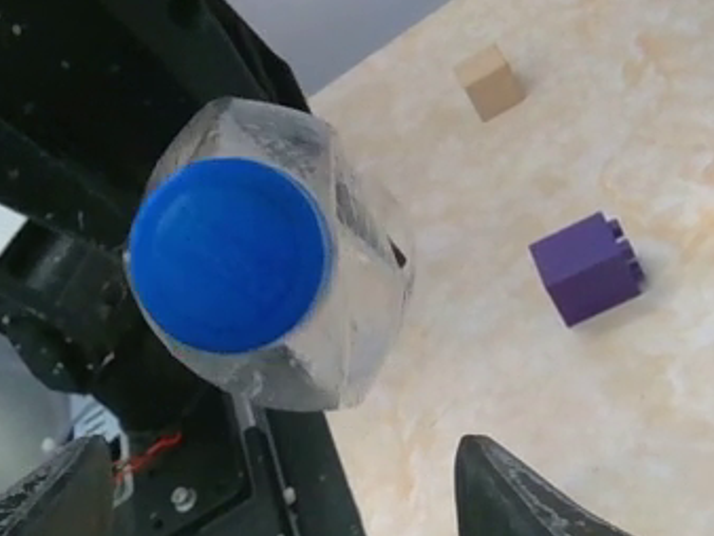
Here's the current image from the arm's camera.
Input: After a quarter turn clockwise, is the purple cube at column 586, row 266 below or above the cap at column 229, row 254?
Output: below
Input: If someone wrongly assumed the cap at column 229, row 254 and the purple cube at column 586, row 266 were equally far from the camera, would they overestimate or underestimate how big the purple cube at column 586, row 266 is compared with the cap at column 229, row 254?
Output: underestimate
Input: Would nudging the cap at column 229, row 254 leftward in the camera's view give it more room from the purple cube at column 586, row 266?
Output: yes
Input: Does `assert z(the cap at column 229, row 254) <= z(the purple cube at column 586, row 266)` pass, with z the distance along the camera's optical axis?
Output: yes
